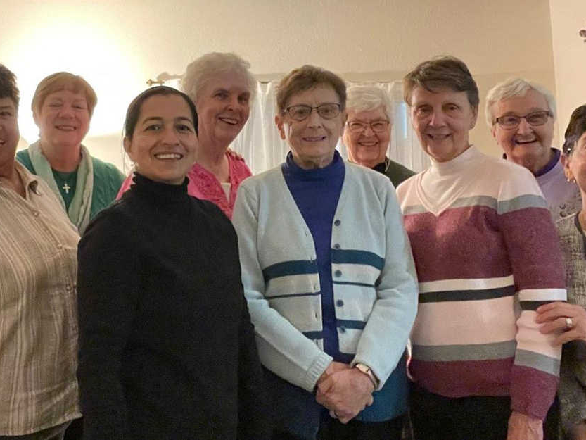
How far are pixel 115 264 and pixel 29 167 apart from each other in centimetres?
109

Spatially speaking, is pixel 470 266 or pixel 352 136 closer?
pixel 470 266

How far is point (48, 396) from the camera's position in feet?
4.58

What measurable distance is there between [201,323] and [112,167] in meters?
1.16

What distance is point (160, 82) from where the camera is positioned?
11.7 ft

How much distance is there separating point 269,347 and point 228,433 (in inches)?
8.8

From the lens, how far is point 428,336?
1515 mm

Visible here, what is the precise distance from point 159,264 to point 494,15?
318 cm

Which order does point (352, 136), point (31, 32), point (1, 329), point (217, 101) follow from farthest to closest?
point (31, 32)
point (352, 136)
point (217, 101)
point (1, 329)

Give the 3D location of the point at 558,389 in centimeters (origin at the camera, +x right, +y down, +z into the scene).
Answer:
(68, 44, 154)

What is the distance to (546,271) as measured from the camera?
56.0 inches

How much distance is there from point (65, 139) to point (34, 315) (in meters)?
0.85

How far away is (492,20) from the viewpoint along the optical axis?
3663 mm

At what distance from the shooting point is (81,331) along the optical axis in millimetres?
1138

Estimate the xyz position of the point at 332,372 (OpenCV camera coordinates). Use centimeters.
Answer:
(9, 34, 135)

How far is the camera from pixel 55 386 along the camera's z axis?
1.42m

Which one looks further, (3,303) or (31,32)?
(31,32)

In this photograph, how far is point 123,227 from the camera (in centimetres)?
118

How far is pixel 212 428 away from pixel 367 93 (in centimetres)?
146

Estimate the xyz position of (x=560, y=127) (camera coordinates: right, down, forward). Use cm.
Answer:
(155, -54, 348)

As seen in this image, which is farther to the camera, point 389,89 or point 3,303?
point 389,89

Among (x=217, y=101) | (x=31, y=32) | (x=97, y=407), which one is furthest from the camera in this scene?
(x=31, y=32)

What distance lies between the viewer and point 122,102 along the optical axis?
3.56 m
